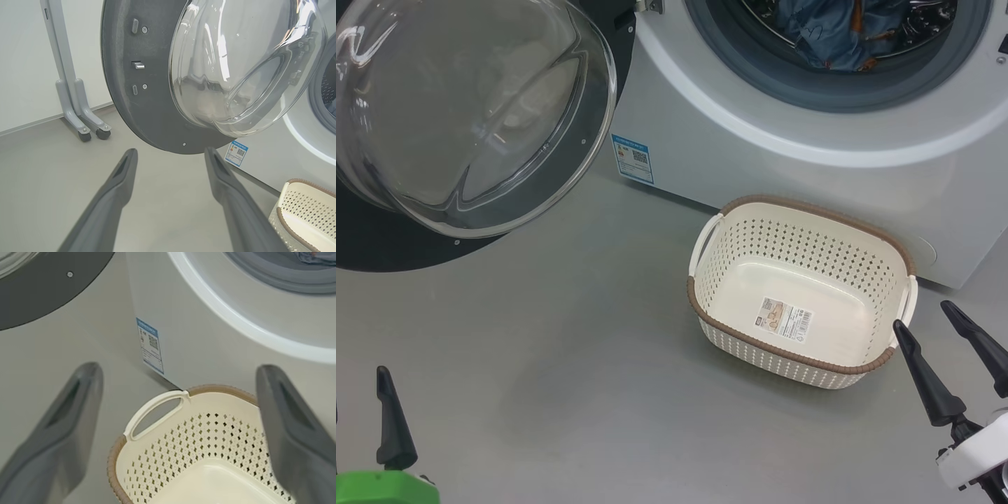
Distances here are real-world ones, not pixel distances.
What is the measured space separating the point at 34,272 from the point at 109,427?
0.31 metres

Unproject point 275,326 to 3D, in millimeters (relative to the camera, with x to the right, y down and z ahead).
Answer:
(134, -65, 491)

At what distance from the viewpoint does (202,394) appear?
564 mm

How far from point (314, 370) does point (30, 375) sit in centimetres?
57.4

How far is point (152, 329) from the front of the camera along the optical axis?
2.248 feet

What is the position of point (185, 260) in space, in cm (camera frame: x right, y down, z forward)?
(2.3, -16.7, 54.6)

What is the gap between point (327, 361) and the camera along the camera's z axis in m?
0.44

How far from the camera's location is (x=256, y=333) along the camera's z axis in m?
0.51

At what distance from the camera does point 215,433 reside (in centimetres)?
61.0

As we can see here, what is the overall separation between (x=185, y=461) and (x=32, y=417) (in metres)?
0.29

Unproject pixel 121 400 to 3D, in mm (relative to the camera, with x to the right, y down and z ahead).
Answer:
(-90, 43, 747)

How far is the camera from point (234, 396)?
56.0 cm

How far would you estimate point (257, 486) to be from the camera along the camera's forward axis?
60.0 cm

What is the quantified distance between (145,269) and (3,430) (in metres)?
0.38

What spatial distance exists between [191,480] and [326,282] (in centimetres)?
35.6

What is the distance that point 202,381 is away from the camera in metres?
0.65

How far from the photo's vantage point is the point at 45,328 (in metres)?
0.94

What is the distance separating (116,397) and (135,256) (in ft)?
0.92
